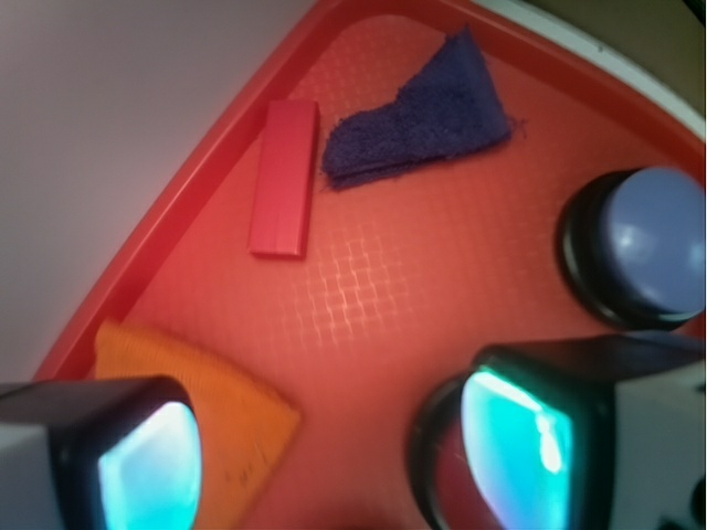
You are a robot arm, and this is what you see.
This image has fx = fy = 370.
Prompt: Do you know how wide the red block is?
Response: 1.1 inches

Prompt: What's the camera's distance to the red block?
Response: 7.6 inches

